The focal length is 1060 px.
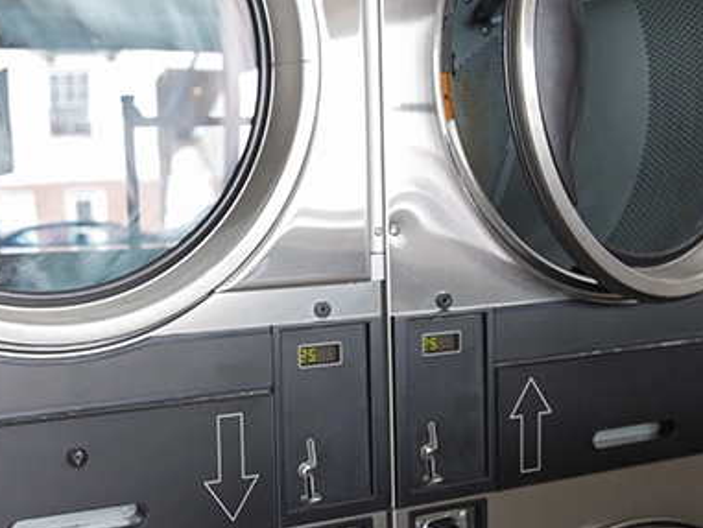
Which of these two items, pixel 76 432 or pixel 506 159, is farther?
pixel 506 159

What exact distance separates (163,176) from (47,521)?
52 cm

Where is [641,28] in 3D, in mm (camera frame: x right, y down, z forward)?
(524, -428, 1991)

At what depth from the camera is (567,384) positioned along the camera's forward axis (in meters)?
1.82

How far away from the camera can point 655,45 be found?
1.99m

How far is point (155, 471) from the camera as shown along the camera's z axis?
1450mm

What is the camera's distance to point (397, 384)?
165cm

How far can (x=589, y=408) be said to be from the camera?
185cm

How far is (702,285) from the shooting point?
5.94ft

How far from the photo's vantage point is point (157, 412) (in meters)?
1.45

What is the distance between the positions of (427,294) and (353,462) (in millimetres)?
284

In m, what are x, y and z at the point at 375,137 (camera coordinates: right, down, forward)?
(0.03, -0.19, 1.61)

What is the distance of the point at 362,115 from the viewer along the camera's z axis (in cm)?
159

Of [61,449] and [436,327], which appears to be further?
[436,327]

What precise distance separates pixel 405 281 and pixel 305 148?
27 centimetres

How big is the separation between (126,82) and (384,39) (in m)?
0.39

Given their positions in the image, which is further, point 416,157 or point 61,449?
point 416,157

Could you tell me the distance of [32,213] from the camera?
1.46 m

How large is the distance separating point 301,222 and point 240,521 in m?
0.45

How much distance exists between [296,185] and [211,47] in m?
0.25

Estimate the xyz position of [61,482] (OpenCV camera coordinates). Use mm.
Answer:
(-387, 293, 1382)
